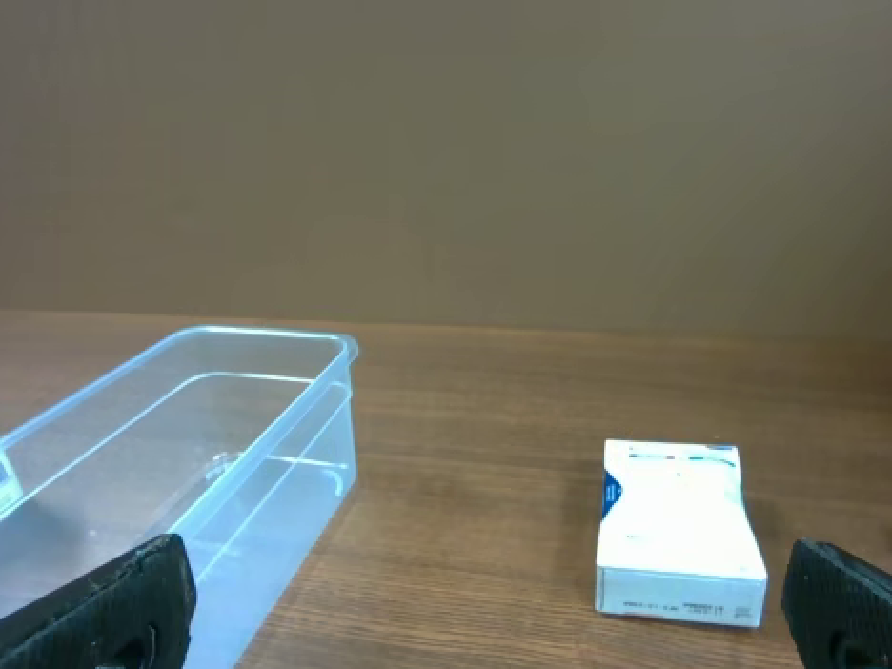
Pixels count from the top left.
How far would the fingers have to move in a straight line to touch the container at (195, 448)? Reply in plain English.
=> Distance from the claw tips to the container at (195, 448) is estimated at 376 mm.
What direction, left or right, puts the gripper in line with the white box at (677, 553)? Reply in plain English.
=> The lateral correction needed for the white box is to the right.
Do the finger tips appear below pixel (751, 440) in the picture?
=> Yes.
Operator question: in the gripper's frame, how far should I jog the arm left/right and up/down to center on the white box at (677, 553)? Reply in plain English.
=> In the end effector's frame, pointing the fingers straight at the white box at (677, 553) calls for a shift of 83 mm to the right and 147 mm down.
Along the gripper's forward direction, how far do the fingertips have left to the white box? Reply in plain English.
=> Ignoring sideways offset, the white box is ahead of the fingertips along the tool axis by 158 mm.
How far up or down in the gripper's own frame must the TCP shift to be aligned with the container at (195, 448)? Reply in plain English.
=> In the end effector's frame, the vertical correction needed to align with the container at (195, 448) is 163 mm down.
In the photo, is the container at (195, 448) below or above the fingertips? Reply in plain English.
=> The container at (195, 448) appears above the fingertips in the photo.
